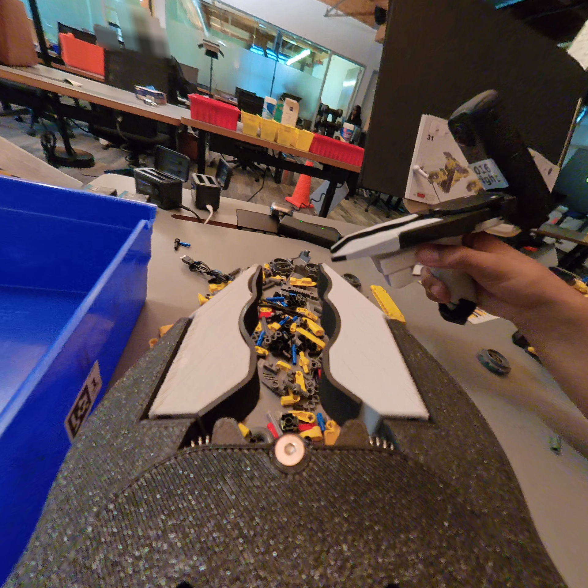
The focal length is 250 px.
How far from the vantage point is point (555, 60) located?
0.429m

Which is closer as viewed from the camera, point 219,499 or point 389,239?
point 219,499

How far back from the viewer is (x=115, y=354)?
7.56 inches

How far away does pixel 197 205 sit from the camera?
0.497 m

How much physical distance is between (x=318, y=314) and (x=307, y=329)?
43 mm

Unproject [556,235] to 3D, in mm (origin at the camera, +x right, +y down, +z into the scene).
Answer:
(2628, -589, 2466)

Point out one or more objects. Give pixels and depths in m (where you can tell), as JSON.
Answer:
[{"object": "blue bin", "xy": [79, 286], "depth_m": 0.246}, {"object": "long yellow beam", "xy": [386, 302], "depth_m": 0.389}, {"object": "black cable", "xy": [203, 266]}, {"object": "grey table", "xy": [490, 404], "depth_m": 0.283}, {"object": "dark wheel", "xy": [493, 361], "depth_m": 0.330}, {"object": "open booklet", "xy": [439, 165], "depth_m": 0.414}]

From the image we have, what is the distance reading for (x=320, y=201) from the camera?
8.036ft

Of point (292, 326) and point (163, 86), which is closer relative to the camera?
point (292, 326)

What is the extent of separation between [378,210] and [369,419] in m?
4.775

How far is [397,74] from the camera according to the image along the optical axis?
1.186 ft

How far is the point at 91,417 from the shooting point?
0.204ft

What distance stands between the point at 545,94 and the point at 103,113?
5.895 ft

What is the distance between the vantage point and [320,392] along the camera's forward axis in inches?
3.26

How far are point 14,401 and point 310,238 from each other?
47.5cm

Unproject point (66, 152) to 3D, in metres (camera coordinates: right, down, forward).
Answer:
(-2.149, -1.342, 2.332)

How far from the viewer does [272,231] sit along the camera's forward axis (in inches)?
20.27

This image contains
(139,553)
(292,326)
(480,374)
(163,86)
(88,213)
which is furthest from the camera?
(163,86)
